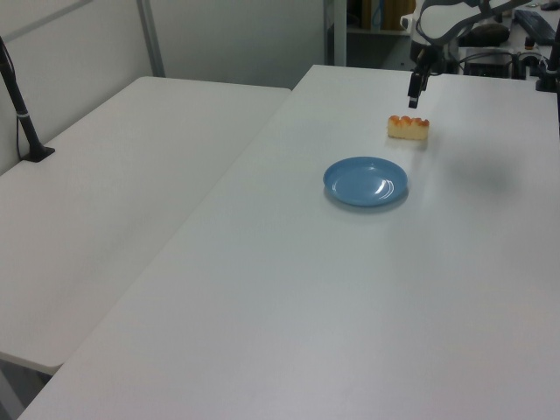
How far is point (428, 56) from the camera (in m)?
1.28
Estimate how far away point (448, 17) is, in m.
1.08
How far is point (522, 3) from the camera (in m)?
0.99
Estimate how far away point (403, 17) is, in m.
1.30
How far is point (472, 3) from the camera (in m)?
1.04
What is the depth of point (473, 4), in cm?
103.5
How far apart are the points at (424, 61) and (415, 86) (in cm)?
6.1
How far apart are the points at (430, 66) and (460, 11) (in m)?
0.28
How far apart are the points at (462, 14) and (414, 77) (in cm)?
24.7
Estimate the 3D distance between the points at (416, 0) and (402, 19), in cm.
9.9
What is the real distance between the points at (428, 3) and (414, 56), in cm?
19.9
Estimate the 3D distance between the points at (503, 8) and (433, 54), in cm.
27.9
